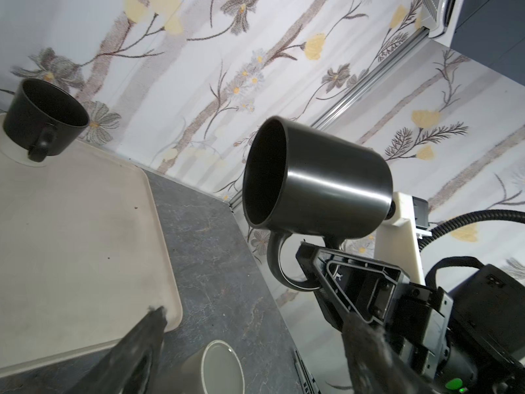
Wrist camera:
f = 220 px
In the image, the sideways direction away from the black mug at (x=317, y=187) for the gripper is left.
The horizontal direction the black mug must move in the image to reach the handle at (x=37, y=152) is left.
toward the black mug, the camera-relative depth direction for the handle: closer
